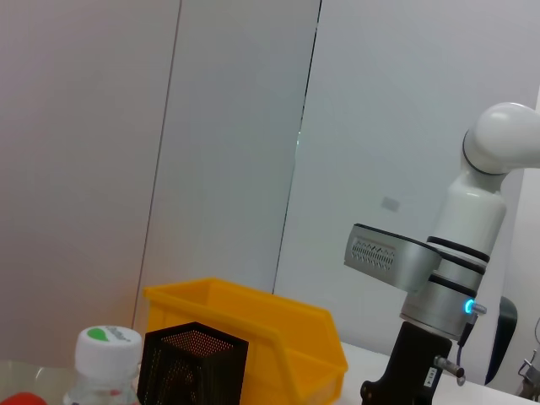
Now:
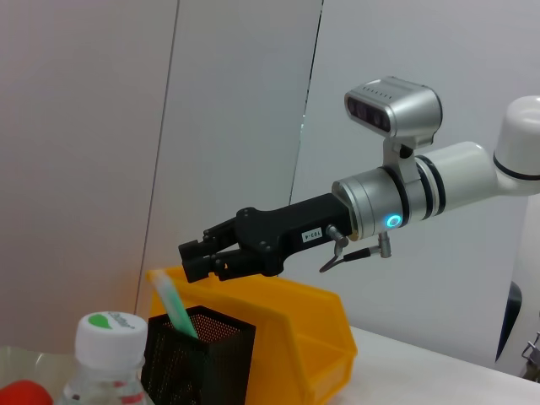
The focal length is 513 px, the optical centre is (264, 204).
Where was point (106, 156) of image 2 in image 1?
[107, 176]
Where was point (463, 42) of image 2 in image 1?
[453, 67]
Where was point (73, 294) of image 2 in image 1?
[73, 309]
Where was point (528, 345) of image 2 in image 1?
[524, 363]
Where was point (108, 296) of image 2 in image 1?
[106, 311]
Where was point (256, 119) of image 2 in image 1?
[252, 139]
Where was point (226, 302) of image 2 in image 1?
[220, 318]
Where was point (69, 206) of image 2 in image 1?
[70, 224]
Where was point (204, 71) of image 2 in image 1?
[202, 94]
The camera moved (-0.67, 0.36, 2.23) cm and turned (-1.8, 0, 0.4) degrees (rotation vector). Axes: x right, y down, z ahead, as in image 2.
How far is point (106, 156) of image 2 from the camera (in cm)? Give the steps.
Match in image 1: (107, 176)
Lens distortion: small
Without the rotation = (107, 176) rotated by (1.8, 0, -0.4) degrees = (106, 161)
Disparity in y = 161 - 156 = 5 px, too small to triangulate
Estimated depth ~ 54.6 cm
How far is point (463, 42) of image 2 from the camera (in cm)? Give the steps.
Match in image 1: (453, 67)
Lens distortion: small
Without the rotation = (453, 67) rotated by (1.8, 0, -0.4) degrees = (454, 48)
Disparity in x = 454 - 463 = -9 px, too small to triangulate
Estimated depth ~ 85.7 cm
